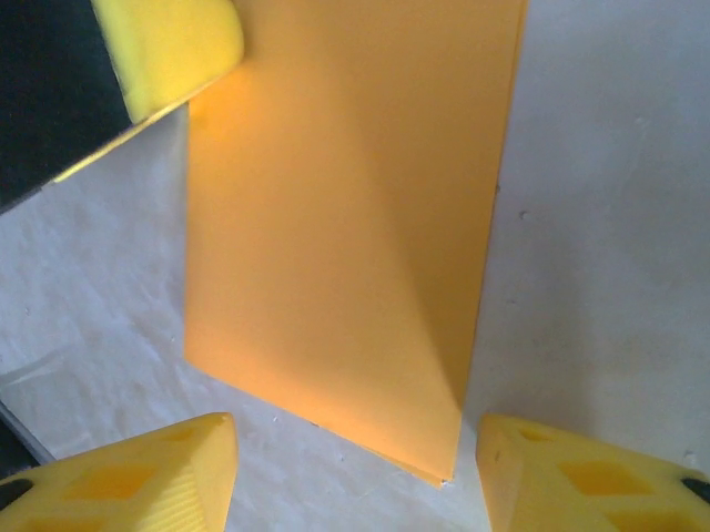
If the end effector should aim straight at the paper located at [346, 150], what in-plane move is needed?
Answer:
0.002 metres left, 0.053 metres up
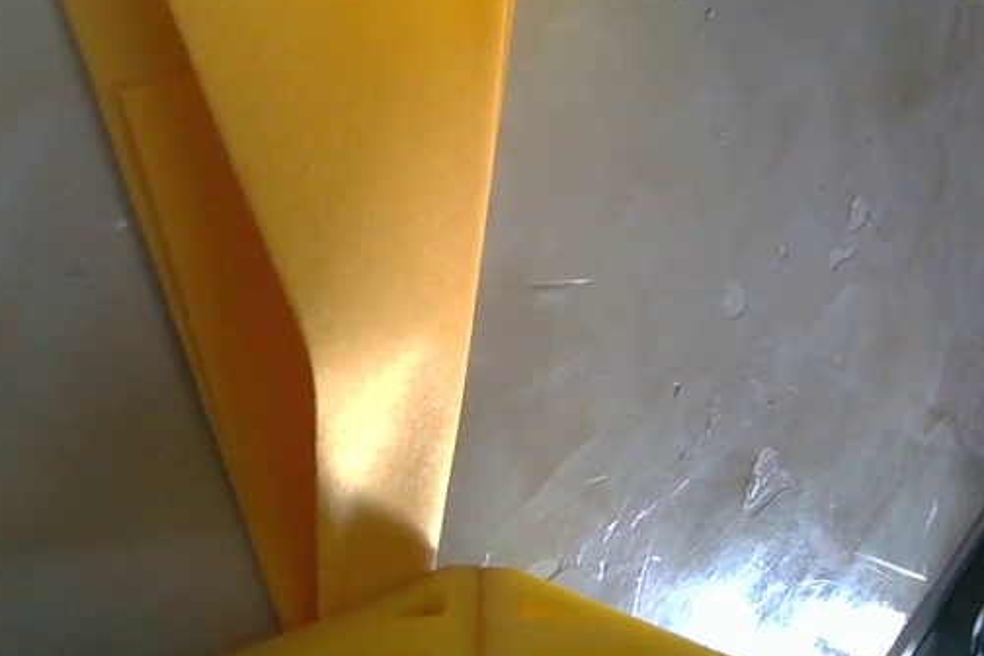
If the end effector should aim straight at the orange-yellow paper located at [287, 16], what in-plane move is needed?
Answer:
0.016 metres left, 0.067 metres up
